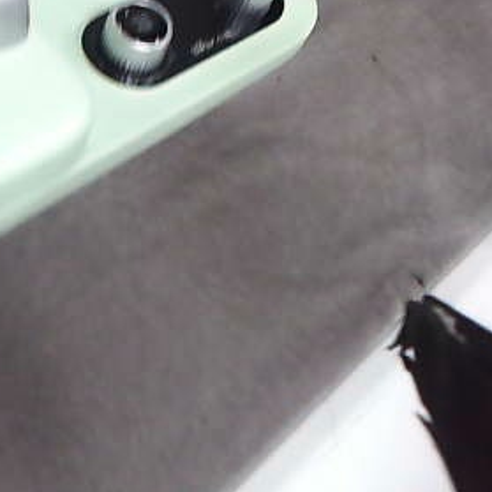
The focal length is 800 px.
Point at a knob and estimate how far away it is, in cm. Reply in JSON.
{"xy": [138, 27], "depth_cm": 38.7}
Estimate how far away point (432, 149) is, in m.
0.504
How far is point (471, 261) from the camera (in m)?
0.464
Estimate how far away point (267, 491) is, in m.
0.359
